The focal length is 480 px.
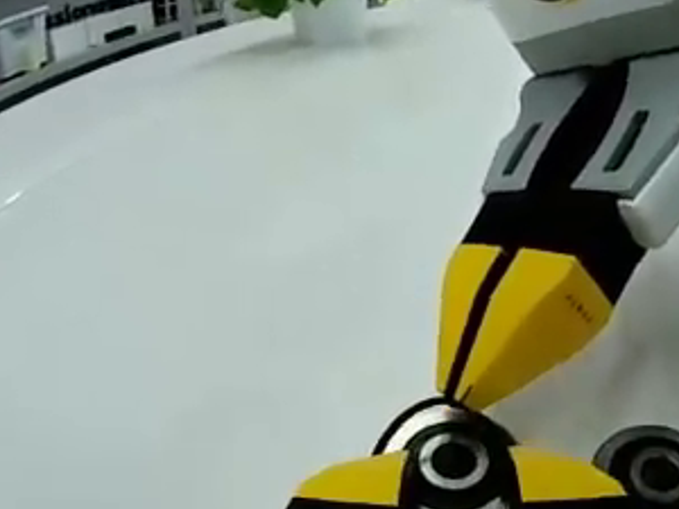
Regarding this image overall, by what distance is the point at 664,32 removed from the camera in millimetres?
114

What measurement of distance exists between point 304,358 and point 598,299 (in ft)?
0.401

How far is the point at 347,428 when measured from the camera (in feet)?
0.541

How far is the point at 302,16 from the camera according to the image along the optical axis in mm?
789

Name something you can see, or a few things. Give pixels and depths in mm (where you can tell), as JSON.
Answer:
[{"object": "metal wheel", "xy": [453, 467], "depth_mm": 120}, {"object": "thin black rubber ring", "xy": [401, 421]}]

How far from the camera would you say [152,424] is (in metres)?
0.176

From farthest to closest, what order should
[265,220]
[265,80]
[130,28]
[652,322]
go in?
[130,28] > [265,80] > [265,220] > [652,322]

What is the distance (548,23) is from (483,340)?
0.111 m

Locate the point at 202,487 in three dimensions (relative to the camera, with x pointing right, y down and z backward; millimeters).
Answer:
(-53, 80, -151)

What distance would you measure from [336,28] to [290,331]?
721 millimetres

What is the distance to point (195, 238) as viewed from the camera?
0.953 ft

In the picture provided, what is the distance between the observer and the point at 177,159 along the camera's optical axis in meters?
0.408

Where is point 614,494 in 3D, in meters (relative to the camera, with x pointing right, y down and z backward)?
(0.052, 0.050, -0.076)

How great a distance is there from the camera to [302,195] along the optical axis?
31.9 cm

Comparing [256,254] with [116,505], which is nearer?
[116,505]

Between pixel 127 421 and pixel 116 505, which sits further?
pixel 127 421

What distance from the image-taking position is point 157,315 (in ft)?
0.764

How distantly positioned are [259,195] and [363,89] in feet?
0.853
